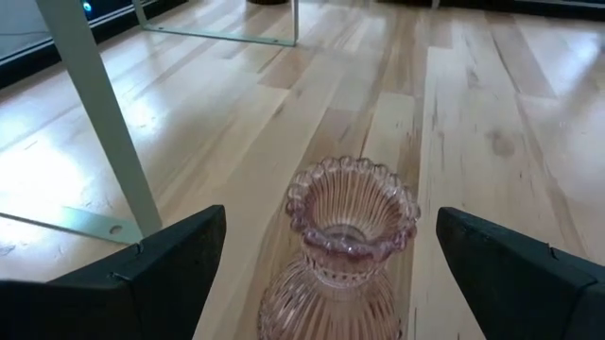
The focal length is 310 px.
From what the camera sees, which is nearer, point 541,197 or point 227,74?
point 541,197

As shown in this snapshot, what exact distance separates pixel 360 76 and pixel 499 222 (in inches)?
8.24

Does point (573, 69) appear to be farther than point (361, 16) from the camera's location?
No

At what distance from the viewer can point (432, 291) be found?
0.162m

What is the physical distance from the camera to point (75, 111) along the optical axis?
277mm

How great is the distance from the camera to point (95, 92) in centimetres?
11.9

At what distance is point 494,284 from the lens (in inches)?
3.07

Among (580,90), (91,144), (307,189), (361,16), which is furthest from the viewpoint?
(361,16)

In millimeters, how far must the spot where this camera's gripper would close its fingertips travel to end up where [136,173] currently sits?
104

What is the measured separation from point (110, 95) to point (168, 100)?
0.181 m

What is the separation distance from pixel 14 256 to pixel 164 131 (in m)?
0.128

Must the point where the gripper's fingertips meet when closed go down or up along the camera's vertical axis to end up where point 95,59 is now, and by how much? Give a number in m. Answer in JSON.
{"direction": "up", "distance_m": 0.063}

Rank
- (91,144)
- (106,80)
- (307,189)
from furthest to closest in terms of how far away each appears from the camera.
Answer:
(91,144) → (106,80) → (307,189)

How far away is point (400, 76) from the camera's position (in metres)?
0.341

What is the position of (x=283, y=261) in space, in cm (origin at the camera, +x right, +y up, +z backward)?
(-1.2, -5.0, -17.3)

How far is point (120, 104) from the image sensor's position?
288 mm

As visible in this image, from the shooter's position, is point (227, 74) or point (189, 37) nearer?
point (227, 74)

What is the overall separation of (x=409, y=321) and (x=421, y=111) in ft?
0.658

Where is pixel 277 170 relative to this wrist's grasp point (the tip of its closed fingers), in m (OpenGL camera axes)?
(-0.030, 0.021, -0.117)

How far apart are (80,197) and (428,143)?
262mm

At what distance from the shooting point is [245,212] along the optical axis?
198 mm

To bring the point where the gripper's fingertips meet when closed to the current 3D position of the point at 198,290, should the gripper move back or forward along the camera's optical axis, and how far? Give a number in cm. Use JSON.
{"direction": "back", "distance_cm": 2.3}

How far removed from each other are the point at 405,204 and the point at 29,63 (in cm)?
42.0

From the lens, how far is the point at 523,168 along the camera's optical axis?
9.25 inches

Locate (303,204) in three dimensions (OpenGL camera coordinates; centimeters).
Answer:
(0.0, -0.9, -8.9)

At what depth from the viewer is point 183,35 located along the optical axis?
42.0 centimetres

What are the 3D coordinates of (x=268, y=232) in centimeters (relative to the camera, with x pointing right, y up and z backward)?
(-2.2, -3.6, -18.6)
